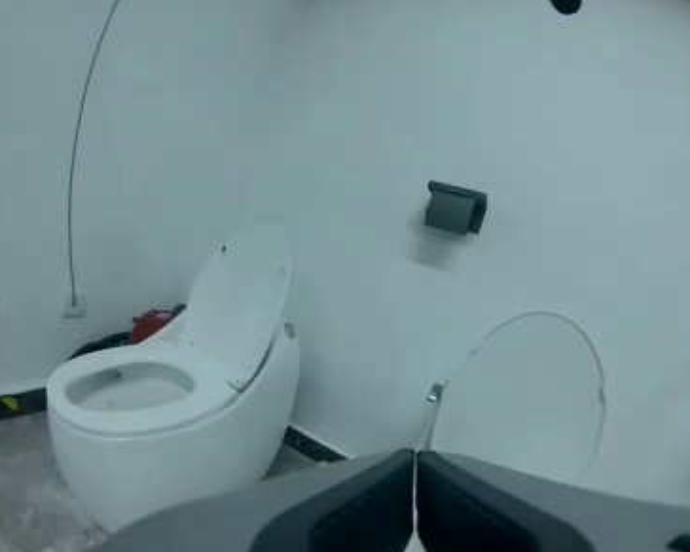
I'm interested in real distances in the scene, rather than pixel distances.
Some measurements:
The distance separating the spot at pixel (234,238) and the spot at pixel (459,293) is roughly 70.9 cm.
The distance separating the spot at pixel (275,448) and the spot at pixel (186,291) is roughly 86.6 cm.
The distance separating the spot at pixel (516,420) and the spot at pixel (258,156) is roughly 139.7 cm.
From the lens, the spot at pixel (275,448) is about 77.1 cm away.
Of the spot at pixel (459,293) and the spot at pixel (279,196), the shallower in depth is the spot at pixel (459,293).
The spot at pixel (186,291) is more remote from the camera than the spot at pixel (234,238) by 42.6 cm.
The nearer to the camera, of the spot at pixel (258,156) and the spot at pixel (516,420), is the spot at pixel (516,420).
